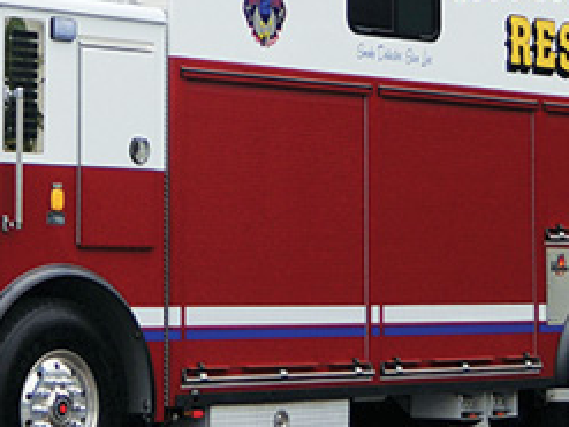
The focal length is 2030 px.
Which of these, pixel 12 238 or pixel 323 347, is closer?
pixel 12 238

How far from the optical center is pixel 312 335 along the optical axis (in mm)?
12549

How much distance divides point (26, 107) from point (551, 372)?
509 cm

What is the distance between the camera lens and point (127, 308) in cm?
1127

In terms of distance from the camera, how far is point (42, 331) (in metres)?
10.8

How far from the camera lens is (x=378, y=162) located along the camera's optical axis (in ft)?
42.7

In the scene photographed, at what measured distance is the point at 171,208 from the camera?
11643mm

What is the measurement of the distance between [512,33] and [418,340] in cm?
234

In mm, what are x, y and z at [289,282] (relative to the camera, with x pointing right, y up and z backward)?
(27, -420, -12385)

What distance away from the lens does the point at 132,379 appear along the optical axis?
11353 millimetres

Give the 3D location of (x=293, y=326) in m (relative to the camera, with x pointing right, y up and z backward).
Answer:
(0.05, -0.69, -12.43)

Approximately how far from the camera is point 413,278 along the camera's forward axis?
13259mm

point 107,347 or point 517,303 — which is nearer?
point 107,347

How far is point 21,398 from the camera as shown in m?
10.7

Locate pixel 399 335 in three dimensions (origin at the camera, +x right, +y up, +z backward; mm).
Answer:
(738, -786, -13185)

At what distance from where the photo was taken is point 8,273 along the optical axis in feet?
35.1

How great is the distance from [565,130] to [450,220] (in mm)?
1510

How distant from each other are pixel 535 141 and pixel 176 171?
3547 mm

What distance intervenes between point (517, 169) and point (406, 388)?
6.17 ft

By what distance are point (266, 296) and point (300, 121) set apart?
110 cm
